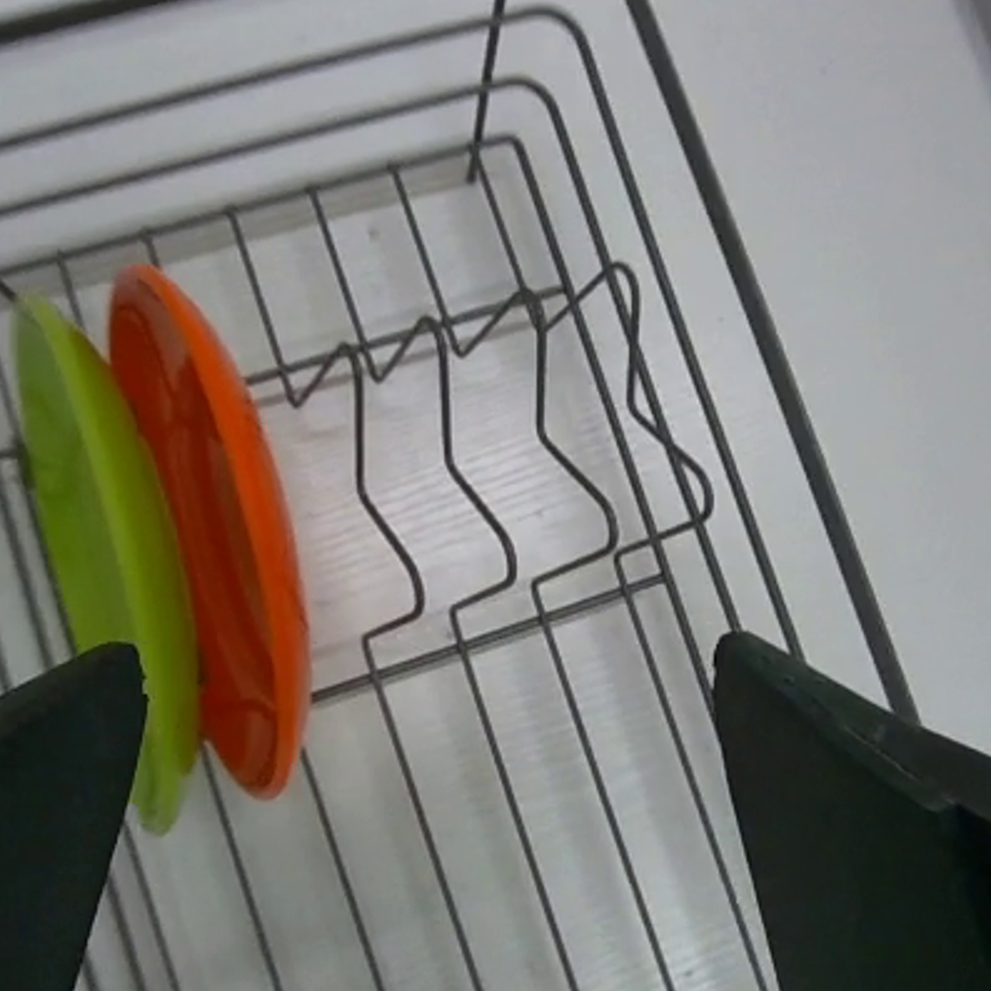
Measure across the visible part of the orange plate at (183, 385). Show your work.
True span ≈ 13.0 cm
Opposite edges: (158, 271), (284, 782)
Span in the image = √((284 − 158)² + (782 − 271)²) = 526 px
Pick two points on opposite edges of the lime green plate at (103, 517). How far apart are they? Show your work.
True span ≈ 12.2 cm
Opposite edges: (42, 300), (180, 783)
Span in the image = √((180 − 42)² + (783 − 300)²) = 502 px
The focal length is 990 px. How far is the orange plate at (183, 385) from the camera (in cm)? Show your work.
Distance from the camera = focal length × true span ÷ span in the image = 990 × 13.0 ÷ 526 = 24.5 cm
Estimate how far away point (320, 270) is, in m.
0.367
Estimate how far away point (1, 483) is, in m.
0.345
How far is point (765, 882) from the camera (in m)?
0.123
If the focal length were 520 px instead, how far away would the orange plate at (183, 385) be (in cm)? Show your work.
Distance from the camera = focal length × true span ÷ span in the image = 520 × 13.0 ÷ 526 = 12.9 cm
